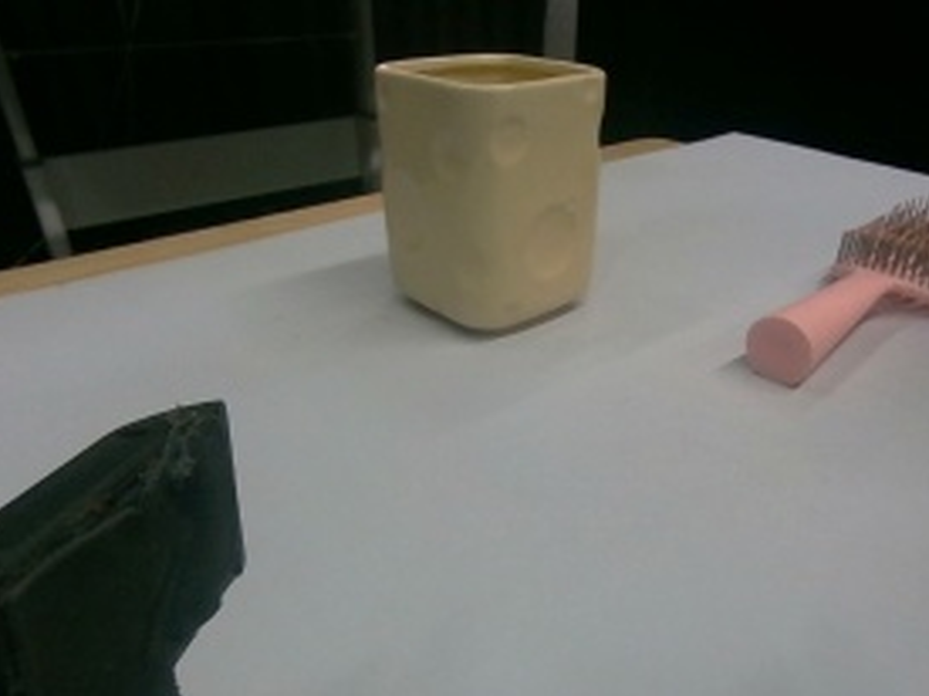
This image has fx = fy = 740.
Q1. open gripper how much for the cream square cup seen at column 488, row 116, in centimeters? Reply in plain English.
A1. I'd put it at 9.8 cm.

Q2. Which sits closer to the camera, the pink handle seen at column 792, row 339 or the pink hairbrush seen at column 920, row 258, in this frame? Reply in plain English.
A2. The closer one is the pink handle.

